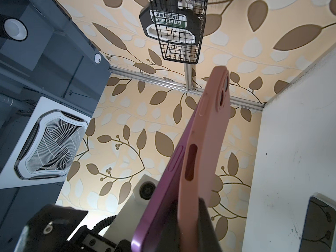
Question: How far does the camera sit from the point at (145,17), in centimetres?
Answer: 30.8 cm

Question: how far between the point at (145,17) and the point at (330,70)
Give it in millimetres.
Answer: 459 mm

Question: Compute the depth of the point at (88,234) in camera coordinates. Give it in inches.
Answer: 8.0 in

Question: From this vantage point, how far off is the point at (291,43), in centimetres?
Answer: 38.8 cm

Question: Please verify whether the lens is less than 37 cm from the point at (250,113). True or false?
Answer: false

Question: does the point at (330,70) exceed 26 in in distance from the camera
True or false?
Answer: false

